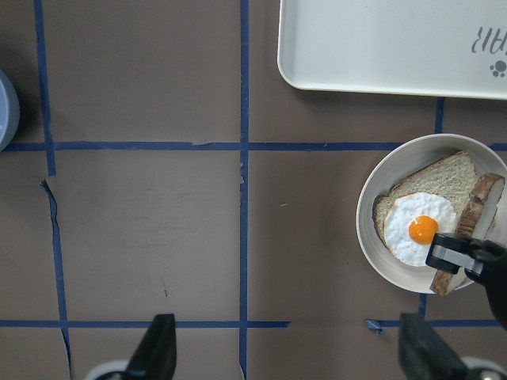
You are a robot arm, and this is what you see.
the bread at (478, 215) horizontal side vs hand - right
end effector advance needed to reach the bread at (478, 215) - 21.0 cm
